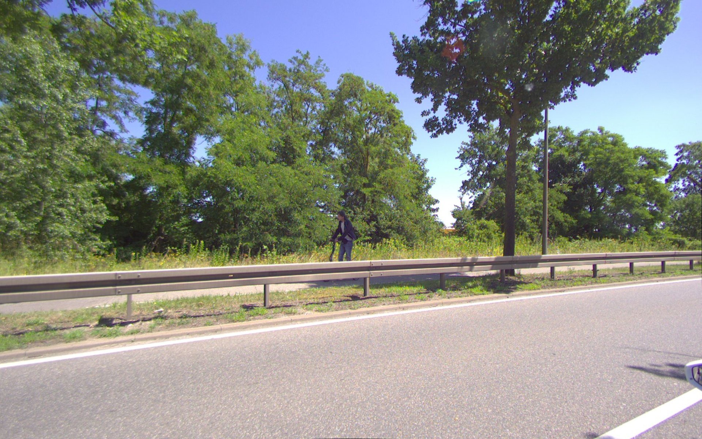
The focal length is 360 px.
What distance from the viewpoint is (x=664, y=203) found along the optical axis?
3757 cm

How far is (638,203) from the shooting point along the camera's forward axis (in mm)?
29846

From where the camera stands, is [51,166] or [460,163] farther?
[460,163]

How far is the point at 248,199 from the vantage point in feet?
52.7

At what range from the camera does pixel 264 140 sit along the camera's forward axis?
16343mm

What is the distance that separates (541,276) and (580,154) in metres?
30.8

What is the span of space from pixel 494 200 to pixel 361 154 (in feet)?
35.0

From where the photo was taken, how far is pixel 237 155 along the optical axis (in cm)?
1557

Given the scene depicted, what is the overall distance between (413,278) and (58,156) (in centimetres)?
1202

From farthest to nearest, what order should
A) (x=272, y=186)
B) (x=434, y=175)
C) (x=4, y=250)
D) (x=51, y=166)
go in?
(x=434, y=175) → (x=272, y=186) → (x=51, y=166) → (x=4, y=250)

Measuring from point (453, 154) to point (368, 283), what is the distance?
84.7 ft

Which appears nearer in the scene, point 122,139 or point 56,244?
point 56,244

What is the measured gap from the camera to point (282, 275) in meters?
5.92

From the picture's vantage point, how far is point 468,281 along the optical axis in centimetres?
851

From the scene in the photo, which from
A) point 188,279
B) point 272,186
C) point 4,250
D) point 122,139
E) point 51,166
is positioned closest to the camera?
point 188,279

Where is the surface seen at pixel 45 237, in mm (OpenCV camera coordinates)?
(-9954, 469, 11616)

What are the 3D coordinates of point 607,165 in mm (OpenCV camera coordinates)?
(22630, -4817, 32131)

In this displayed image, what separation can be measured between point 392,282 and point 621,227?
29.6m

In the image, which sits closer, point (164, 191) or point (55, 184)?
point (55, 184)

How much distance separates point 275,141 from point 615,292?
1486 centimetres

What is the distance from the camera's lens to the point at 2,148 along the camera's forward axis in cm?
949

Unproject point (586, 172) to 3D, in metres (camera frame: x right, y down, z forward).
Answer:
(21.08, -4.31, 32.57)

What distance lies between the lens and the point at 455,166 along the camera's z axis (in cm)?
3188
